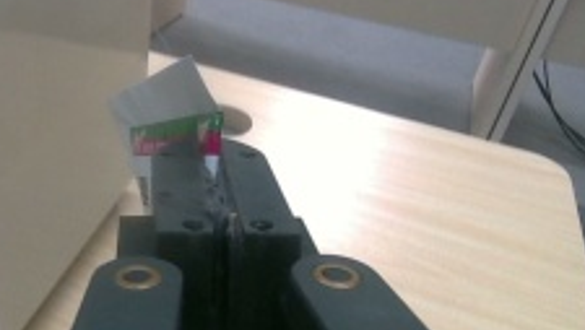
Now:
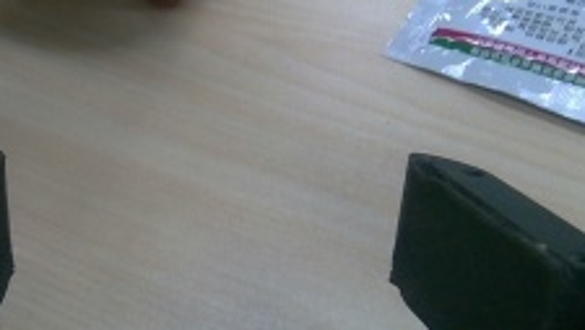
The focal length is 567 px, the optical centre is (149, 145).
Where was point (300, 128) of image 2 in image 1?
out of view
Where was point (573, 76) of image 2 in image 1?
out of view
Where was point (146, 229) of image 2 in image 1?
out of view
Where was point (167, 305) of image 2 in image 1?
out of view
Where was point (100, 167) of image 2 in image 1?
out of view
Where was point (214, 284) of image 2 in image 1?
out of view
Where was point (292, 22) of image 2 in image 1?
out of view
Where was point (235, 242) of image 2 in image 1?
out of view
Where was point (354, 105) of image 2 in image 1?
out of view
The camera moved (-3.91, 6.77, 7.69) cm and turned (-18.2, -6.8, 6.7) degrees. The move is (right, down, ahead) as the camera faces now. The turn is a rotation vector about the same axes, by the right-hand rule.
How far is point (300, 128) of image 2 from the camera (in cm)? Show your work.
In image 1: out of view, so can't triangulate
Depth ≈ 16.6 cm
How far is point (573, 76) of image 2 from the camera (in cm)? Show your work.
In image 1: out of view, so can't triangulate
Depth ≈ 16.0 cm
